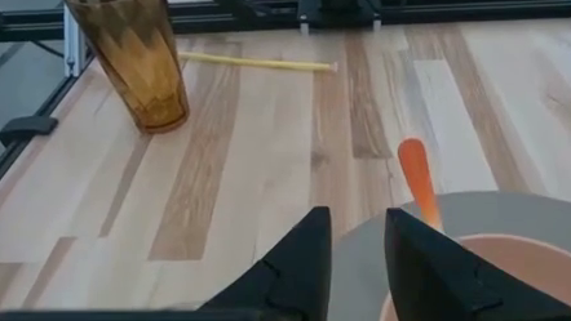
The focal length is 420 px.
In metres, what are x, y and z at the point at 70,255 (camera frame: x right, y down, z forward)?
(-0.181, 0.081, 0.369)

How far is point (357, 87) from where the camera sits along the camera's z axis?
0.508 metres

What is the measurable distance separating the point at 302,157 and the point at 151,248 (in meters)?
0.164

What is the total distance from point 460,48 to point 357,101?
0.186 m

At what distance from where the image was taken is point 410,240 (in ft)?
0.271

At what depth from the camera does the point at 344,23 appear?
2.005ft

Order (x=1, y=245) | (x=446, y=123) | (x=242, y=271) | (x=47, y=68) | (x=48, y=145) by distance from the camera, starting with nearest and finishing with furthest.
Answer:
1. (x=242, y=271)
2. (x=1, y=245)
3. (x=446, y=123)
4. (x=48, y=145)
5. (x=47, y=68)

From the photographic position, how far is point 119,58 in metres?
0.413

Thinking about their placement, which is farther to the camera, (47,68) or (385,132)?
(47,68)

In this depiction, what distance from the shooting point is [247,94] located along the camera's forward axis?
0.519 m

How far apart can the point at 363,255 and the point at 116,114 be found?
348 mm

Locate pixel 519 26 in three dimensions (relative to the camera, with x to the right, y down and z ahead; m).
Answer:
(0.344, -0.198, 0.582)

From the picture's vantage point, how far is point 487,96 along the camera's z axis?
46.9 cm

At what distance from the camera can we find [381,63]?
1.779 ft

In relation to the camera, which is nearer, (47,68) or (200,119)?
(200,119)

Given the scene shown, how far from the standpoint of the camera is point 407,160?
0.251 metres

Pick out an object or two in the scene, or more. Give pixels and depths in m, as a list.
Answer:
- amber cup [132, 48]: 0.407 m

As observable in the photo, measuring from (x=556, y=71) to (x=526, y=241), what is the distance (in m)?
0.355
